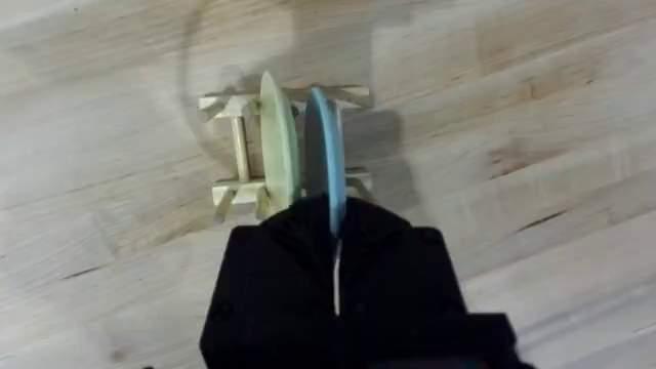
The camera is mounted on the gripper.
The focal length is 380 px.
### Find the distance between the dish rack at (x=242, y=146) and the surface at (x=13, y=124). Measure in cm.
Approximately 16.3 cm

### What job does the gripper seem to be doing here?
Handling plates at a rack

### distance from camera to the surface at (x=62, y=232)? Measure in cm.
Approximately 29.6 cm

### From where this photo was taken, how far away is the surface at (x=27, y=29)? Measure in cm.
Approximately 25.8 cm

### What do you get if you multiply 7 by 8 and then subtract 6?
Seven times eight is 56, and taking away 6 leaves 50.

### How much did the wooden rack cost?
Can't tell from the photo

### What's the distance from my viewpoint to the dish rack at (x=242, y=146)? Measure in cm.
Approximately 29.1 cm

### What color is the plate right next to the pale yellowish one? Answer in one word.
Blue

